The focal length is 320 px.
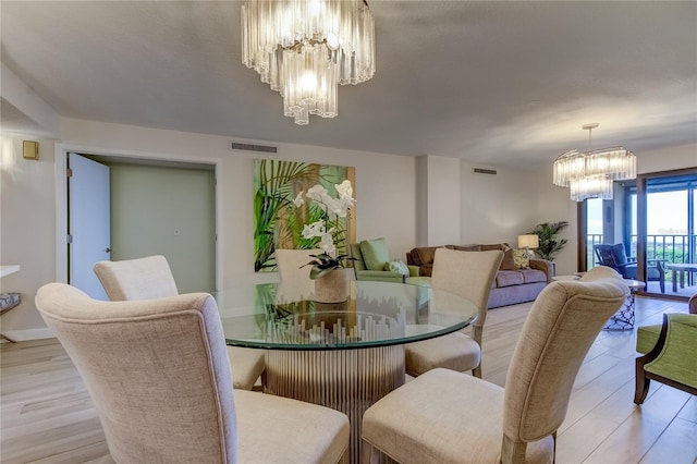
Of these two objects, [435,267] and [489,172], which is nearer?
[435,267]

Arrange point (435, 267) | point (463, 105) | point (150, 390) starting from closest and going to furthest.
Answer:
point (150, 390)
point (435, 267)
point (463, 105)

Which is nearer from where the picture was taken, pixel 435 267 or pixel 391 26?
pixel 391 26

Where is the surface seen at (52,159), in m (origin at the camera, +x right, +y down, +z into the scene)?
(-3.19, -0.78, 3.47)

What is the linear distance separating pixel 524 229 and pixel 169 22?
7.24 metres

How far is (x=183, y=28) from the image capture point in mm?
1962

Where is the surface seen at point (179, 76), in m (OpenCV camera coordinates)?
(-1.35, -1.24, 2.57)

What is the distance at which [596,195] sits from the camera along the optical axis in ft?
13.0

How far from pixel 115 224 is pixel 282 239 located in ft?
7.80

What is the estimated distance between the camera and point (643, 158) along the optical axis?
217 inches

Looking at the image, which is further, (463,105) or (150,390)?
(463,105)

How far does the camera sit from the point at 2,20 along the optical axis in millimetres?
1865

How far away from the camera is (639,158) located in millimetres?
5547

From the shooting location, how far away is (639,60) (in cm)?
237

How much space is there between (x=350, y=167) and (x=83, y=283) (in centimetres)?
377

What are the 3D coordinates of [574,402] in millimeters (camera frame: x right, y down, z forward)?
(1520, 1147, 2164)

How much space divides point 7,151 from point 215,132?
2024mm

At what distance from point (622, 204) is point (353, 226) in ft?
19.6

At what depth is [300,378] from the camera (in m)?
1.43

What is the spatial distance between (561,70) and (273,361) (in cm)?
293

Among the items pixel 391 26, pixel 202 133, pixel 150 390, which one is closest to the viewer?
pixel 150 390

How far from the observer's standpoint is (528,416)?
869 millimetres

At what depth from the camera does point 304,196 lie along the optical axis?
455 cm
